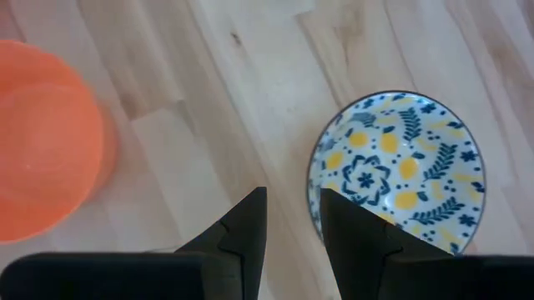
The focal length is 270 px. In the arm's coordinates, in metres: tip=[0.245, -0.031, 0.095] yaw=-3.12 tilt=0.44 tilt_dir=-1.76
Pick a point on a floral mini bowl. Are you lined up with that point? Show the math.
Floral mini bowl: pixel (400, 167)
Spot straight below the gripper: (268, 185)
Error right in the picture ≈ 0.103 m
Error up in the picture ≈ 0.015 m
Picture right, in the arm's axes = (cos(yaw), sin(yaw)) = (cos(-3.12), sin(-3.12)) = (-1.000, -0.022)
Picture up, in the arm's axes = (-sin(yaw), cos(yaw)) = (0.022, -1.000)
Move = error right · picture right + error up · picture up = 0.103 · (-1.000, -0.022) + 0.015 · (0.022, -1.000) = (-0.103, -0.017) m
New position = tip + move = (0.245, -0.031) + (-0.103, -0.017) = (0.142, -0.048) m
Distance to move = √((-0.103)² + (-0.017)²) = 0.104 m
Lined up (within 0.02 m)? 0.104 ≥ 0.02, so no
